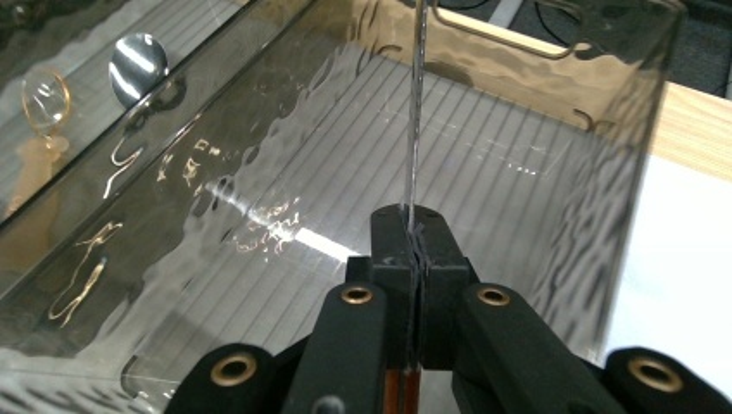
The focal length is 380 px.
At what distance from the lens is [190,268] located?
0.611ft

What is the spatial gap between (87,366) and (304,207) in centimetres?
12.3

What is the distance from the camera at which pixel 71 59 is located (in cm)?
25.5

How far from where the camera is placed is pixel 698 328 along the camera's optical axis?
0.172 meters

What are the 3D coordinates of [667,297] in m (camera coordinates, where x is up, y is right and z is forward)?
(-0.043, 0.145, 0.179)

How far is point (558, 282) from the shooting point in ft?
0.509

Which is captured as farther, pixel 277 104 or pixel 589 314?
pixel 277 104

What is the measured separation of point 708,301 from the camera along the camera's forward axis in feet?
0.582

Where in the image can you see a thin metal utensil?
[415, 111]

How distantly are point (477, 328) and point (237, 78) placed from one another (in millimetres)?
144

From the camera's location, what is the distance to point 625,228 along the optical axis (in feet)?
0.390

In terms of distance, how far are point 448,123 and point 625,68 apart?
9.6cm

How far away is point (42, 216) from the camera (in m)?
0.126

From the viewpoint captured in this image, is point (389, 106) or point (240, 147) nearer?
point (240, 147)

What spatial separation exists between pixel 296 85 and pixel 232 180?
0.201 ft

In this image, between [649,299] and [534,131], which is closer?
[649,299]

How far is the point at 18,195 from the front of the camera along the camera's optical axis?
209mm

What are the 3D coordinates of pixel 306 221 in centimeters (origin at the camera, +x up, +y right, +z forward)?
(-0.8, -3.2, 20.0)
